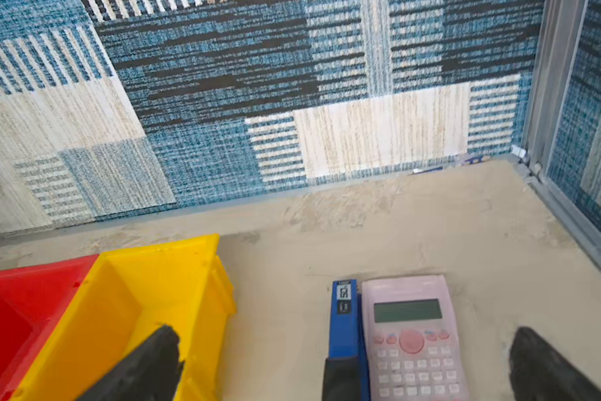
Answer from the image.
Operator: How distant is the blue stapler at pixel (346, 334) from the gripper fingertips, in m? Reply in plain English.
Robot: Straight-line range from the fingertips to the blue stapler at pixel (346, 334): 0.196 meters.
